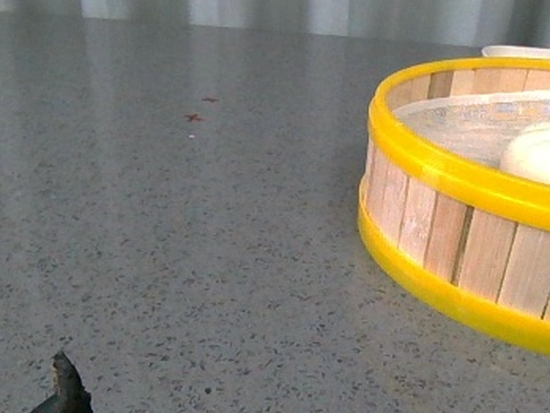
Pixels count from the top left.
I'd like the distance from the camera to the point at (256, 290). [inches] 10.9 inches
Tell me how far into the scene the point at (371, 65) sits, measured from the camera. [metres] 0.667 metres
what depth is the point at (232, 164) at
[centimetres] 40.6 centimetres
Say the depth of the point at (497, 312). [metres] 0.246 metres
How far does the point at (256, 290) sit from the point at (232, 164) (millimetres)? 146 millimetres
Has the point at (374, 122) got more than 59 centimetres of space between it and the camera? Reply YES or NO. NO
